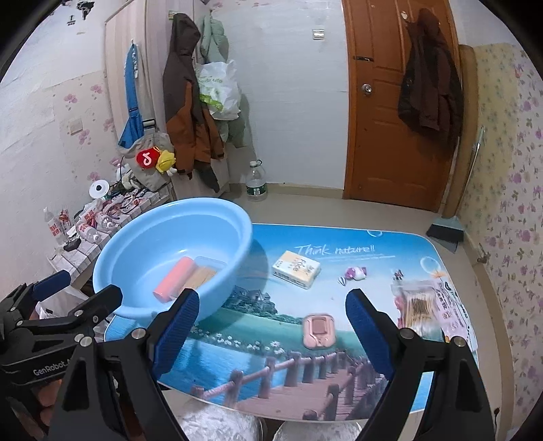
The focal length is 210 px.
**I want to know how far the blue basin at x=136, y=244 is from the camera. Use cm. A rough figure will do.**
32 centimetres

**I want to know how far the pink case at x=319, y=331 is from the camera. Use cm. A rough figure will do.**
22 centimetres

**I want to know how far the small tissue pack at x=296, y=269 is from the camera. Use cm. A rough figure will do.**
31 centimetres

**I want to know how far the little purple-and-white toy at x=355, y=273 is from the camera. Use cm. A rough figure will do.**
31 centimetres

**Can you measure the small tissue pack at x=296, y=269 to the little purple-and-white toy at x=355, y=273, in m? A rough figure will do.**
0.10 metres

